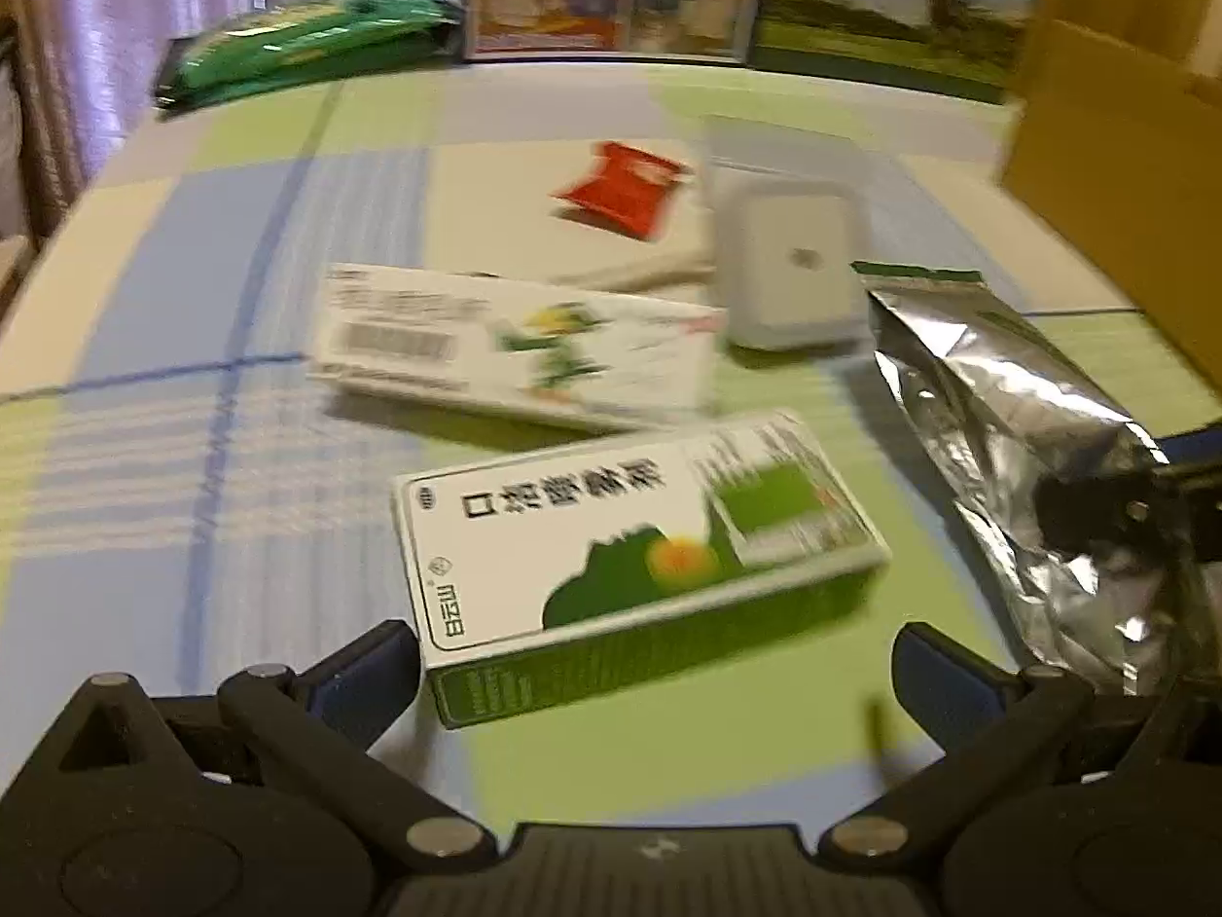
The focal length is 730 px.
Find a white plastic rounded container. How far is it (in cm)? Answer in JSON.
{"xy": [786, 264], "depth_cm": 25.9}
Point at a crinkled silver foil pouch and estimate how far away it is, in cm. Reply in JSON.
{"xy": [1024, 454], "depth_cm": 19.6}
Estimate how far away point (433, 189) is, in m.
0.32
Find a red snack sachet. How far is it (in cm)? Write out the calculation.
Pixel: (621, 186)
Opposite edges: (591, 172), (666, 208)
Apparent size = √((666 - 591)² + (208 - 172)²) = 83 px
Real size ≈ 3.8 cm
Distance from the camera = focal length × real size / apparent size = 730 × 3.8 / 83 = 33.4 cm
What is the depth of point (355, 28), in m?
0.40
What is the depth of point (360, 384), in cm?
20.9
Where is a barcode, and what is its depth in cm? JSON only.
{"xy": [398, 343], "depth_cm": 20.8}
